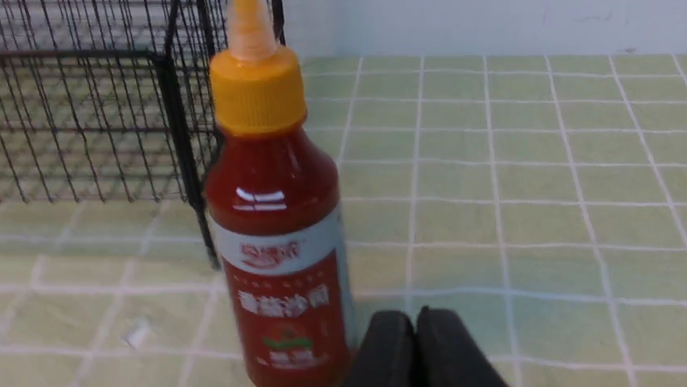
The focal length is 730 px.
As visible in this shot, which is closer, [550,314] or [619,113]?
[550,314]

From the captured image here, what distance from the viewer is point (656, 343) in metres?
0.33

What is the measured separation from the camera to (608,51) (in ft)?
1.90

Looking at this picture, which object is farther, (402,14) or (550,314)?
(402,14)

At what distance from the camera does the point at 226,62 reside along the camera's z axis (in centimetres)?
25.8

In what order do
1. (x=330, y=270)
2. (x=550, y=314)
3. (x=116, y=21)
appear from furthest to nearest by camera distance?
(x=116, y=21) → (x=550, y=314) → (x=330, y=270)

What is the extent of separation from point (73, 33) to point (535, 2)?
14.60 inches

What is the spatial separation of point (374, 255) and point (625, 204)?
15.2cm

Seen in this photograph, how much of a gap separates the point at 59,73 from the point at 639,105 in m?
0.46

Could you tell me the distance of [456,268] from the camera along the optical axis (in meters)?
0.39

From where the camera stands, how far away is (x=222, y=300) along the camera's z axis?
38.3 cm

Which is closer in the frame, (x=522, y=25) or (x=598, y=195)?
(x=598, y=195)

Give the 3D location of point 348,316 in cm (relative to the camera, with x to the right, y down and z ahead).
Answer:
(0.2, 5.5, 32.5)

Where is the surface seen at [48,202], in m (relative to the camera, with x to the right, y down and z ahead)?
(-0.183, 0.005, 0.469)

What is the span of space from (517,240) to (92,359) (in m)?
0.23

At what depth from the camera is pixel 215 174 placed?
281mm

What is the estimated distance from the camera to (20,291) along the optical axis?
0.40 meters

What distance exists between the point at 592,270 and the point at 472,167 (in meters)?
0.12

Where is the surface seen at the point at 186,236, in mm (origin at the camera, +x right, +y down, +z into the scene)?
(-91, 25, 430)

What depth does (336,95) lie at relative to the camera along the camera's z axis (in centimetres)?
55.6

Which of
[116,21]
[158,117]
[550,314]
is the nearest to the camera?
[550,314]

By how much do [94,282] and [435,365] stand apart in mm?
343

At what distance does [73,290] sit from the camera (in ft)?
1.32
